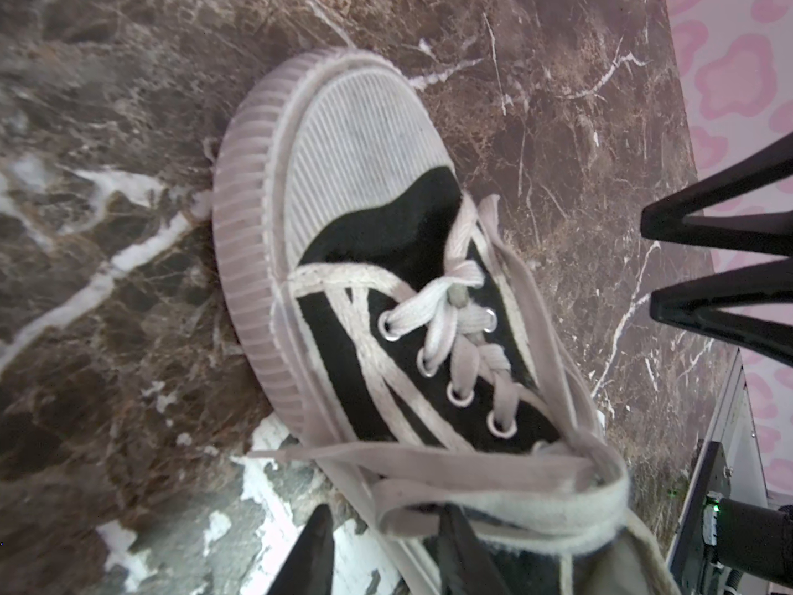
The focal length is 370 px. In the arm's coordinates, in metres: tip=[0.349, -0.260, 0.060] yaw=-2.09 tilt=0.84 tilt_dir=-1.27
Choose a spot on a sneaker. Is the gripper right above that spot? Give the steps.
Sneaker: pixel (423, 382)
Spot straight below the gripper: (377, 524)
Gap right in the image ≈ 0.020 m
Gap up in the image ≈ 0.032 m
Image right, in the arm's axes = (cos(yaw), sin(yaw)) = (cos(-2.09), sin(-2.09)) = (-0.496, -0.868)
Image up, in the arm's axes = (-sin(yaw), cos(yaw)) = (0.868, -0.496)
Move = gap right × image right + gap up × image up = 0.020 × (-0.496, -0.868) + 0.032 × (0.868, -0.496) = (0.018, -0.033) m
New position = tip + move = (0.349, -0.260) + (0.018, -0.033) = (0.367, -0.293) m
Length of the move = √(0.018² + (-0.033)²) = 0.038 m
Lined up (within 0.02 m)? 0.038 ≥ 0.02, so no
